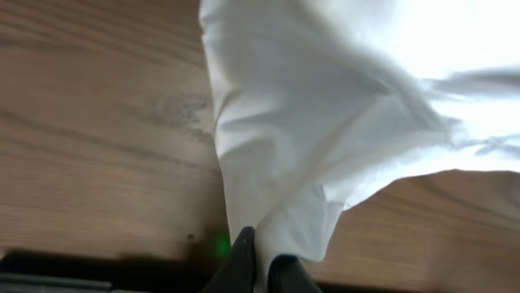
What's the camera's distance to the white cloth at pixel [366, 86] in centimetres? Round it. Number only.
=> 20
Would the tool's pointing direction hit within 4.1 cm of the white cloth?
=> no
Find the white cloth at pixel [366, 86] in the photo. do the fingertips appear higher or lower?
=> lower
